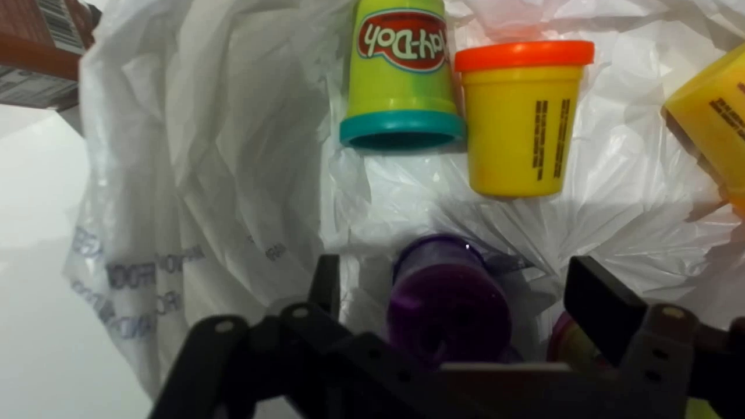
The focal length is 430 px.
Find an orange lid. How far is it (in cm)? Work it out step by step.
Position in the image: (544, 53)
Opposite edges: (455, 59), (593, 51)
Span in the image = √((593 − 455)² + (59 − 51)²) = 138 px
True span ≈ 4.8 cm
Depth = focal length × true span ÷ span in the image = 430 × 4.8 ÷ 138 = 15.0 cm
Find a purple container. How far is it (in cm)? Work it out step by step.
Position in the image: (449, 310)
Opposite edges: (389, 304), (503, 295)
Span in the image = √((503 − 389)² + (304 − 295)²) = 114 px
True span ≈ 4.0 cm
Depth = focal length × true span ÷ span in the image = 430 × 4.0 ÷ 114 = 15.1 cm
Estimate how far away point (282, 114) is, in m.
0.189
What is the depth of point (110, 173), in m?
0.104
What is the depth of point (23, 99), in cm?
18.3
